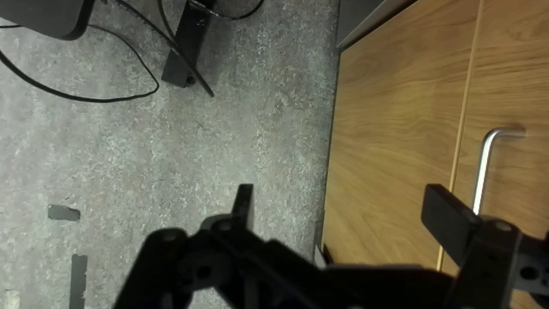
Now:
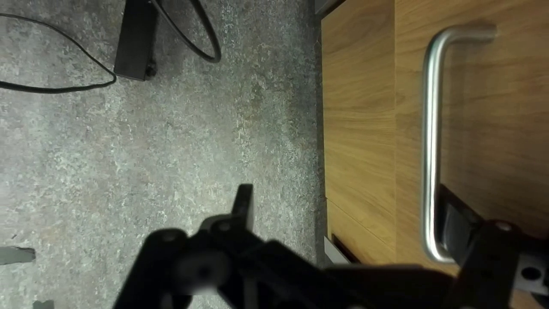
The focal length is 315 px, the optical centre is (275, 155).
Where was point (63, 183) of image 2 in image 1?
[110, 161]
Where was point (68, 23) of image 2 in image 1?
[134, 34]
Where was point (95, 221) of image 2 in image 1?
[129, 197]
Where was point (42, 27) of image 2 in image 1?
[113, 36]
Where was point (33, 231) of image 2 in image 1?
[81, 196]
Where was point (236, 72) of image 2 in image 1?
[263, 88]
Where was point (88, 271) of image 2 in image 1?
[117, 237]
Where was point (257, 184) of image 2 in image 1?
[267, 188]
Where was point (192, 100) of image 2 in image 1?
[222, 108]
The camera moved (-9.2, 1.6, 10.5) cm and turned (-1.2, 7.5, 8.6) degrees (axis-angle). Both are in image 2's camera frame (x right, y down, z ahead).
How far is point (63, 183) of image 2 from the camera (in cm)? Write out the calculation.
In image 1: (110, 161)
Lens distortion: small
With the camera's turn undone = (110, 161) rotated by (1.2, -7.5, -8.6) degrees = (56, 185)
Disparity in x = 56 - 63 = -7 px, too small to triangulate
Depth ≈ 82.0 cm
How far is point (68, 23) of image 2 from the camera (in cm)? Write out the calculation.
In image 1: (134, 34)
Lens distortion: small
With the camera's turn undone = (134, 34) rotated by (1.2, -7.5, -8.6) degrees = (61, 45)
Disparity in y = 45 - 23 = 22 px
Pixels from centre = 45 - 155 = -110 px
Depth = (focal length × move down - pixels from centre × move ahead) / disparity = (315 × 1.6 - (-110) × 10.5) / 22 = (504 - (-1155)) / 22 = 1659 / 22 = 75.4 cm
